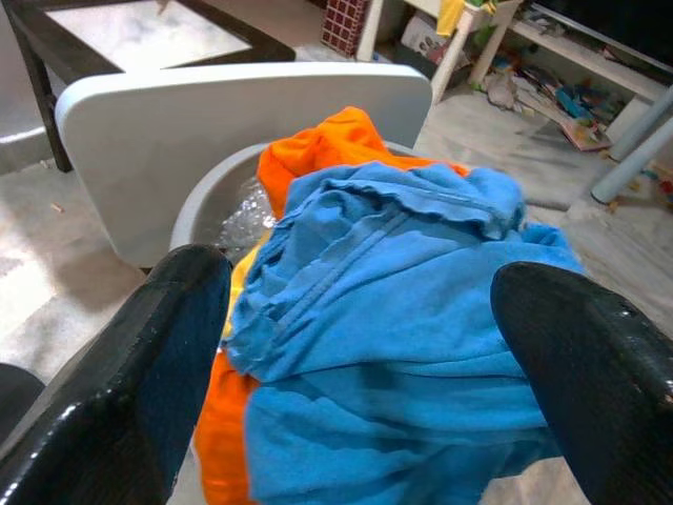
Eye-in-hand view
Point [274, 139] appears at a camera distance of 43.3 cm.
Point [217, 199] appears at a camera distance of 36.8 cm.
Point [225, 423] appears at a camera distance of 23.6 cm.
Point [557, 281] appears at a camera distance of 8.3 cm.
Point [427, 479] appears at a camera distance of 22.1 cm.
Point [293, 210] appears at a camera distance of 28.6 cm.
